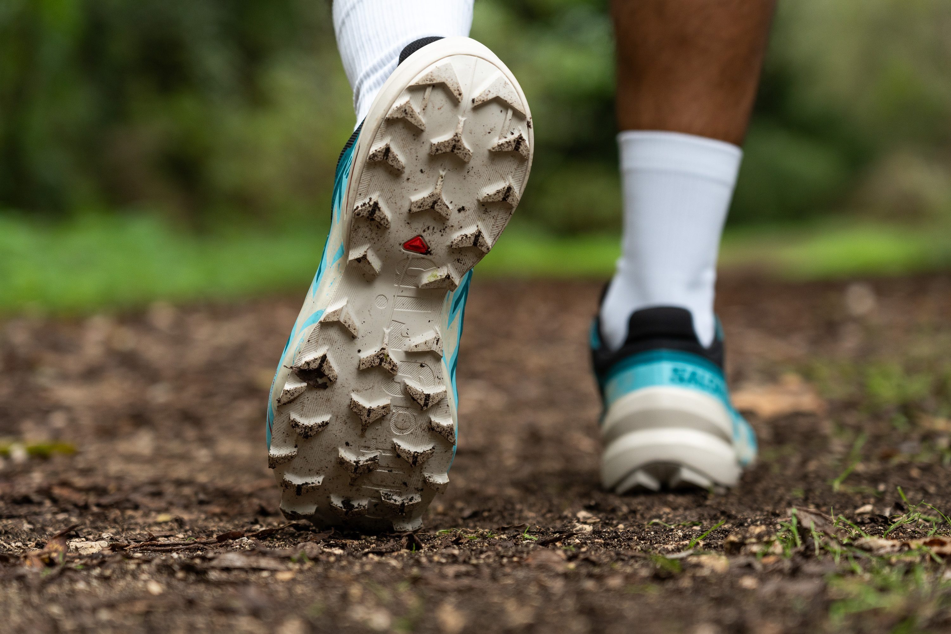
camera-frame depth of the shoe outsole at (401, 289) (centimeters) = 70.6
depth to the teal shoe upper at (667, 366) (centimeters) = 84.1
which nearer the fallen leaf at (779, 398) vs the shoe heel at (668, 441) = shoe heel
